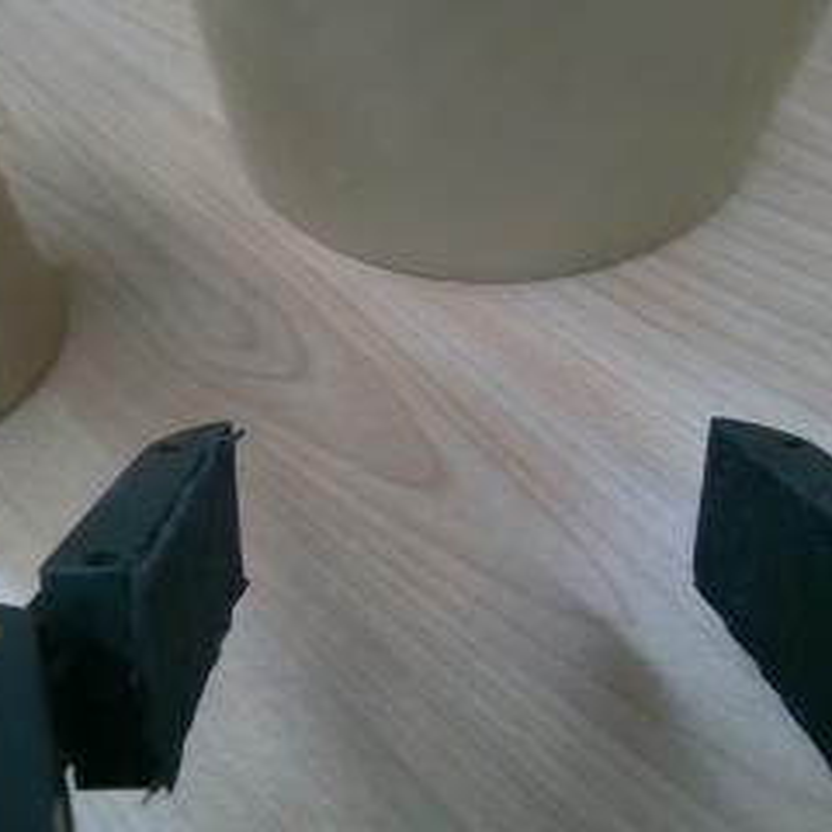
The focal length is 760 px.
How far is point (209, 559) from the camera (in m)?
0.082
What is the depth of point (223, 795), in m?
0.110
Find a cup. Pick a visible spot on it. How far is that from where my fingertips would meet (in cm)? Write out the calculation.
Where the fingertips would meet: pixel (464, 459), depth ≈ 11.2 cm
Cup: pixel (490, 140), depth ≈ 13.0 cm
Ahead = object depth - fingertip depth = 13.0 - 11.2 = 1.8 cm
Right of the fingertips ≈ 0.6 cm
Down from the fingertips ≈ -5.4 cm
Total distance = sqrt(ahead^2 + right^2 + down^2) = sqrt(1.8^2 + 0.6^2 + (-5.4)^2) = 5.7 cm
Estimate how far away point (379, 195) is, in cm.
14.6
